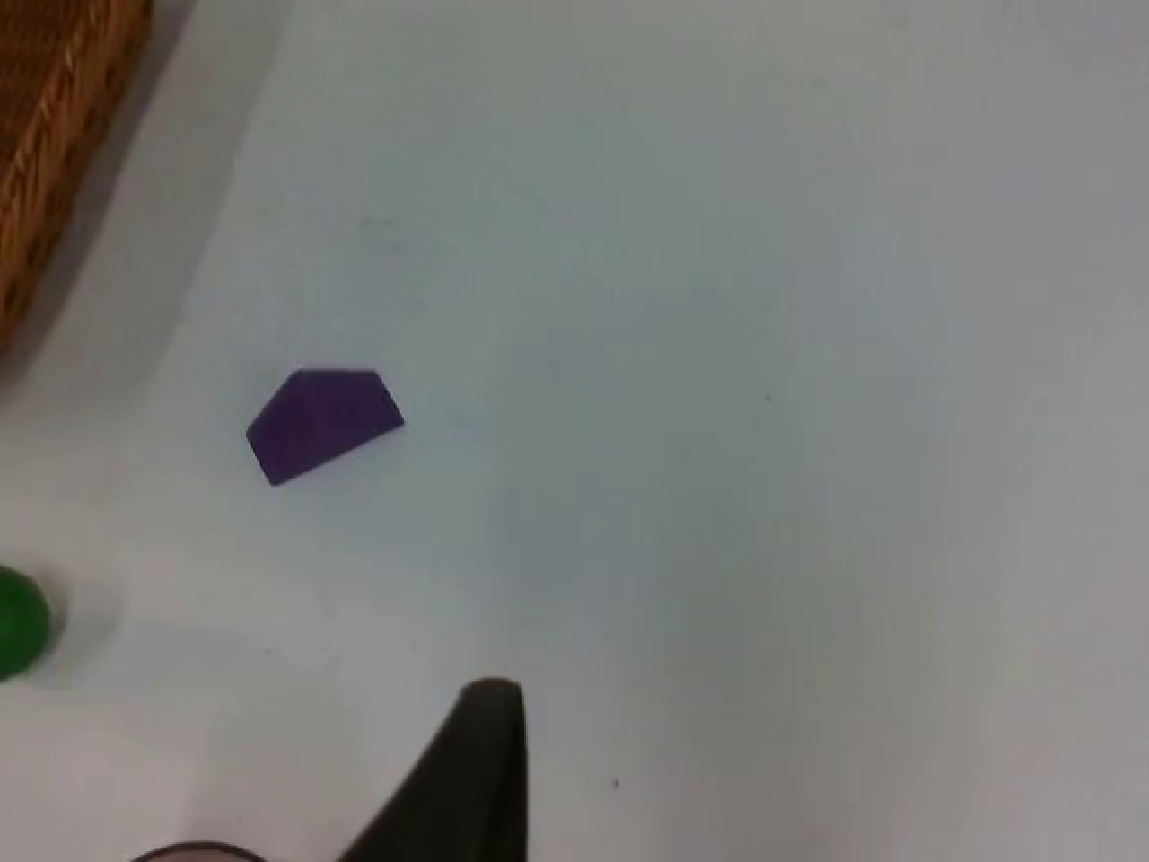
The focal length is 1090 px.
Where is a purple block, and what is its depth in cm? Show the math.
Location: (325, 426)
Edges: (250, 446), (382, 382)
Apparent size = sqrt((382 - 250)**2 + (446 - 382)**2) = 147 px
True size ~ 5.9 cm
Depth = focal length * true size / apparent size = 1090 * 5.9 / 147 = 43.7 cm
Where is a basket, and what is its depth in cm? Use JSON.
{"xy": [54, 126], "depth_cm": 44.3}
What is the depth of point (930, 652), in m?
0.412
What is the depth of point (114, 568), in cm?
42.4
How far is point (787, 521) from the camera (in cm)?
43.5
